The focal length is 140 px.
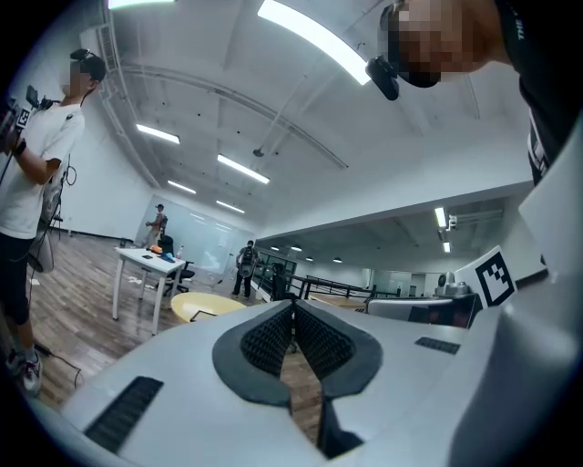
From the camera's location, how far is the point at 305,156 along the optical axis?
9.770 feet

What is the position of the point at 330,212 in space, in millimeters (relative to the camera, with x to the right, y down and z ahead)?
(754, -429, 2710)

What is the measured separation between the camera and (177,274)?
1628 mm

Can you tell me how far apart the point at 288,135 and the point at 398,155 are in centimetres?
210.8

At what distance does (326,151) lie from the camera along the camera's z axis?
94.63 inches

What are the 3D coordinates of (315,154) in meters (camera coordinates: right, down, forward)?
(0.515, -1.782, 2.850)

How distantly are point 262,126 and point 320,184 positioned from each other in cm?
189.0

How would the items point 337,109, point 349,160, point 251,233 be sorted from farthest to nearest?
point 251,233 → point 349,160 → point 337,109

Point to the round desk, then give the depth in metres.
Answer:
(214, 300), 0.984 metres

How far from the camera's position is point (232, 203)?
20.297ft

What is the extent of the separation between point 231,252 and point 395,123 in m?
6.833

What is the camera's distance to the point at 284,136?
2561 mm

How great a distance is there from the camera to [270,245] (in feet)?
22.725

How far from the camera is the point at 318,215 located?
3.001 metres

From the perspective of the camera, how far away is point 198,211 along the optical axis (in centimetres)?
548.8

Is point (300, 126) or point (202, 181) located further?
point (202, 181)

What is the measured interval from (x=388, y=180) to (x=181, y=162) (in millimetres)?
6613

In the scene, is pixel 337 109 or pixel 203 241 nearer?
pixel 337 109
